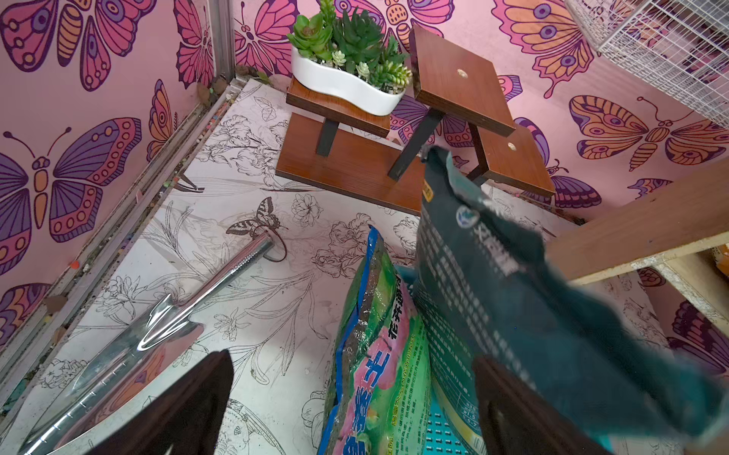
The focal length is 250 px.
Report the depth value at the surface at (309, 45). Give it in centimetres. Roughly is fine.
Looks like 29 cm.
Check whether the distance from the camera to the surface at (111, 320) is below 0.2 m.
no
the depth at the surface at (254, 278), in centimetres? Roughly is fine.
Somewhere near 36 cm.
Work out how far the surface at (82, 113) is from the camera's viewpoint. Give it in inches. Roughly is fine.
Depth: 11 in.
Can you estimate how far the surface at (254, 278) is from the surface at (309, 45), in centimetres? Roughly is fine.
About 29 cm, straight-line.
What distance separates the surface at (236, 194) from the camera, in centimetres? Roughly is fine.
About 41 cm.
